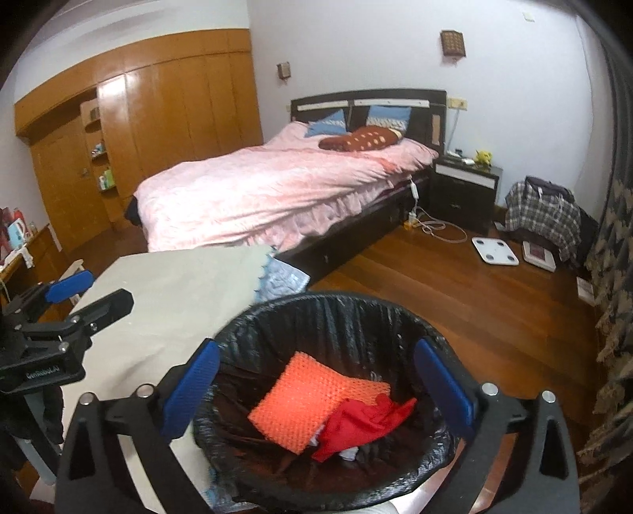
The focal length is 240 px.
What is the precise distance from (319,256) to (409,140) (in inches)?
53.52

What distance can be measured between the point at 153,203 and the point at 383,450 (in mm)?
1140

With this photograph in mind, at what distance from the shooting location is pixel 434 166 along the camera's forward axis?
150.1 centimetres

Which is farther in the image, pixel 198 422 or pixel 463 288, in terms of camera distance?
pixel 463 288

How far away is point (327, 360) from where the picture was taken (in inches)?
15.88

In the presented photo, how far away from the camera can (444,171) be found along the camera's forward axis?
1.456 metres

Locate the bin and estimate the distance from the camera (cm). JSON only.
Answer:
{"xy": [253, 316], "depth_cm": 36.4}

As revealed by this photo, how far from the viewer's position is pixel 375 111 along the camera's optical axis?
1794 millimetres

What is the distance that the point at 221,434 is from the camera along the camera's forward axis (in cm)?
19.6

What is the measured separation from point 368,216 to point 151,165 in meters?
2.886

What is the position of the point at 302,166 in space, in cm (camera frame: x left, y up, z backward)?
(7.6, 54.2, -119.4)

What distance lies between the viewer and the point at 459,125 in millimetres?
1449

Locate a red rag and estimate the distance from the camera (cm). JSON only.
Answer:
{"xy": [364, 423], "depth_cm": 27.9}

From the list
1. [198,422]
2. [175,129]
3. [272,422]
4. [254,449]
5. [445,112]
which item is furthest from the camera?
[175,129]

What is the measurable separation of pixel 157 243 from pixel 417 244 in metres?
1.388

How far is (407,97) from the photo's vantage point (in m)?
1.603

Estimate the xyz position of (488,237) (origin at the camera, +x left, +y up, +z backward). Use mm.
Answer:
(-1233, 238, -1423)

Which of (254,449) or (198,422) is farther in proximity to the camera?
(254,449)

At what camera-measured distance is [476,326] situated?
2.873 feet
